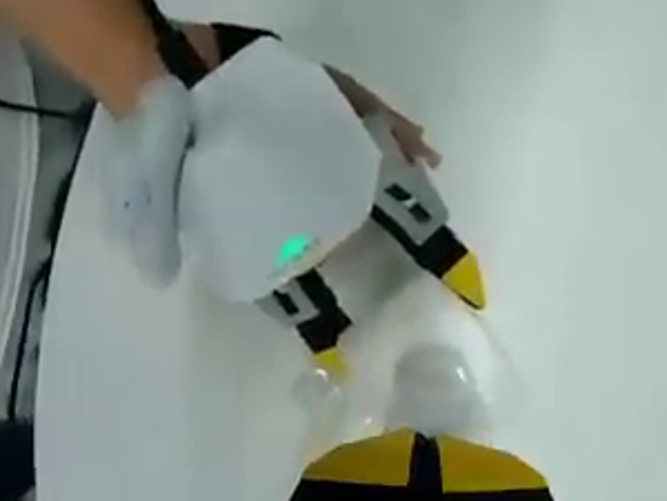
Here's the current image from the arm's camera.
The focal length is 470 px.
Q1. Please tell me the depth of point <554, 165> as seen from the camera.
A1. 29.6 cm.

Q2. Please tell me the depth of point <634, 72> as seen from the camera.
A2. 28.7 cm.

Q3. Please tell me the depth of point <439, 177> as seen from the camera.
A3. 30.9 cm.

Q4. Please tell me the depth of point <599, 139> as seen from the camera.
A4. 29.1 cm.

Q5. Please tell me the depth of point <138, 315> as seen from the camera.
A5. 34.0 cm.

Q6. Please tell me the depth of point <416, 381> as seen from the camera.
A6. 30.3 cm.

